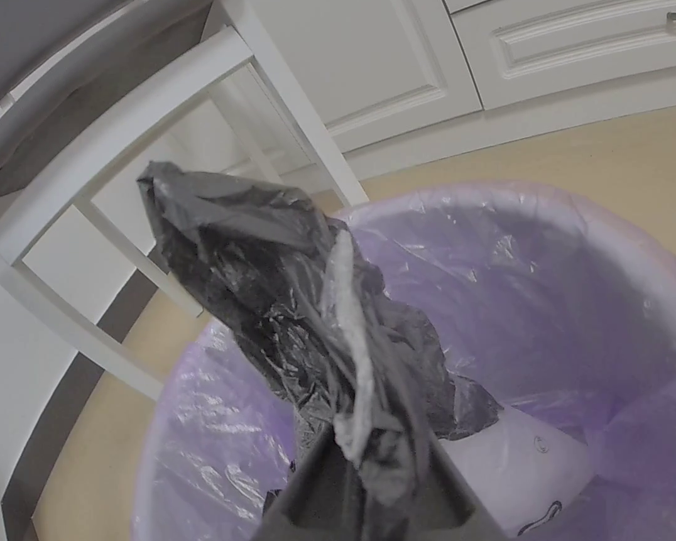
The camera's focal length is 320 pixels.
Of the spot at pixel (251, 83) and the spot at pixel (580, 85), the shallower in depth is the spot at pixel (580, 85).
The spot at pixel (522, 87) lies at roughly 44.6 centimetres from the camera.
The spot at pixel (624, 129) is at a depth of 39.7 centimetres.
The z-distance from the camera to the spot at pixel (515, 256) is 13.3 centimetres.
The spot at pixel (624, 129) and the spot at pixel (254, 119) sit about 75.0 centimetres from each other.
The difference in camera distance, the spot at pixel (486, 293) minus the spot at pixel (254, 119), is -53.4 centimetres.
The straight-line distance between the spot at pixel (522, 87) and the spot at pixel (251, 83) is 53.6 centimetres.
